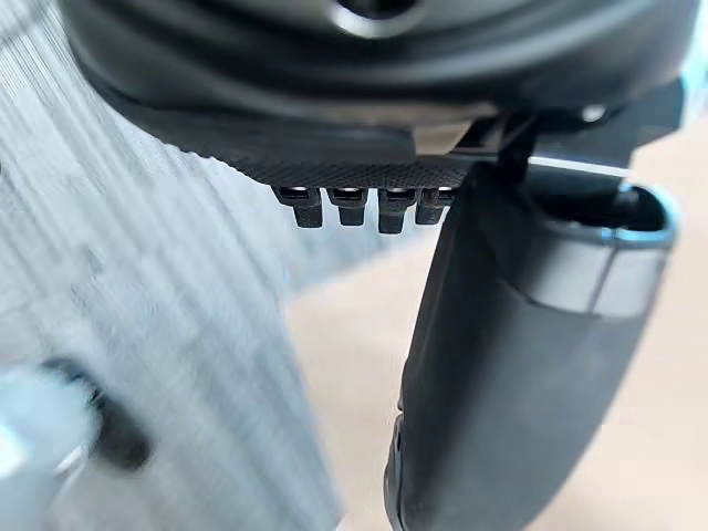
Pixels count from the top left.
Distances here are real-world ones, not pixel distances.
How far are pixel (142, 143) and pixel (90, 365) from each other? -> 365 mm
Estimate the real-world distance between pixel (270, 403) and pixel (678, 434). -> 570 mm
depth from camera for pixel (655, 388) -> 188 mm
Checking: how far is pixel (154, 446) from my camera right now? -> 498 mm
